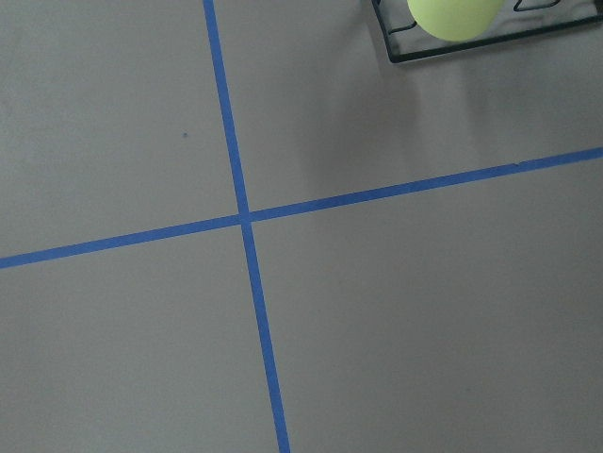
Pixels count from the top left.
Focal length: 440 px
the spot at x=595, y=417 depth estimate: 41 centimetres
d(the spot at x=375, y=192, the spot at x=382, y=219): 3 centimetres
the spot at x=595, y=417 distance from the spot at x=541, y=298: 12 centimetres
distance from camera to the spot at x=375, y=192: 43 centimetres
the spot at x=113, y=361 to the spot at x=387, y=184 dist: 31 centimetres
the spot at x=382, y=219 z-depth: 43 centimetres
